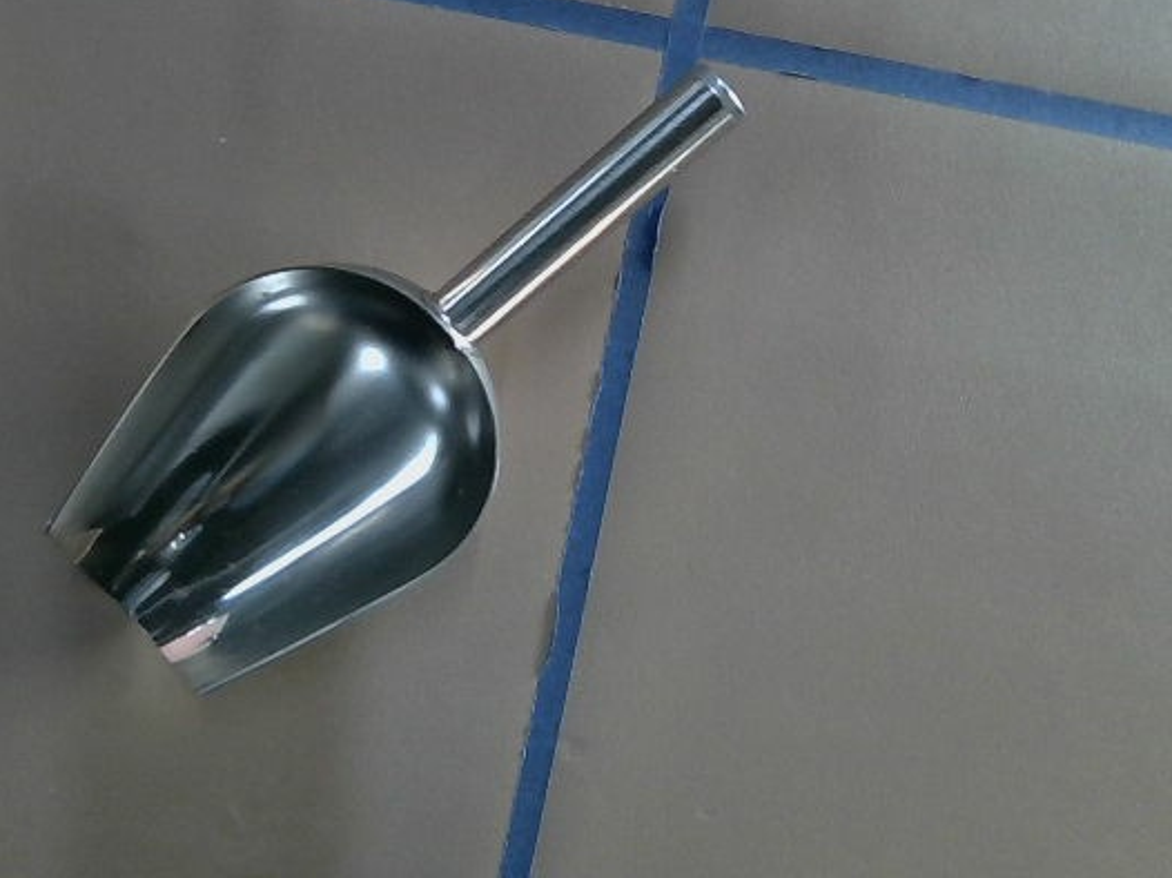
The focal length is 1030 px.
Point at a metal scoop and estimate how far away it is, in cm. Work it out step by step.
Pixel: (306, 469)
Opposite edges: (134, 621), (703, 67)
Size in the image = √((703 − 134)² + (621 − 67)²) = 794 px
True size ≈ 23.7 cm
Distance = focal length × true size ÷ size in the image = 1030 × 23.7 ÷ 794 = 30.7 cm
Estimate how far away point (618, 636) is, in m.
0.334
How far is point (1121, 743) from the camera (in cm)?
33.9
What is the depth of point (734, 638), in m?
0.335
